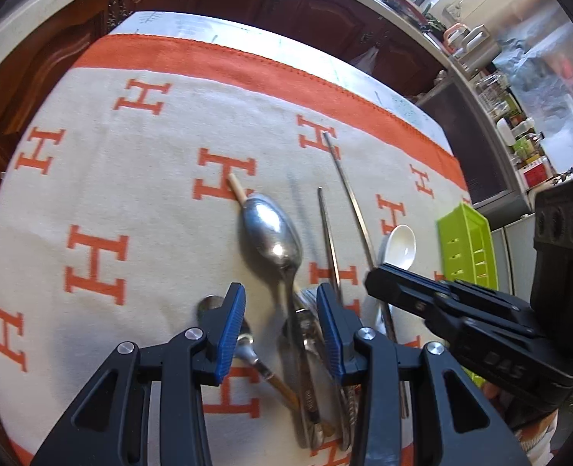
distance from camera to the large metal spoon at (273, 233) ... 15.2 cm
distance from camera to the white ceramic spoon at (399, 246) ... 22.3 cm
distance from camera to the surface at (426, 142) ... 34.2 cm
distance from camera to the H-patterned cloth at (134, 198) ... 13.4 cm
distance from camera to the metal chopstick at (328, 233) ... 18.9 cm
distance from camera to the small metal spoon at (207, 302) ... 12.8 cm
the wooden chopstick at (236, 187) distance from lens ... 16.5 cm
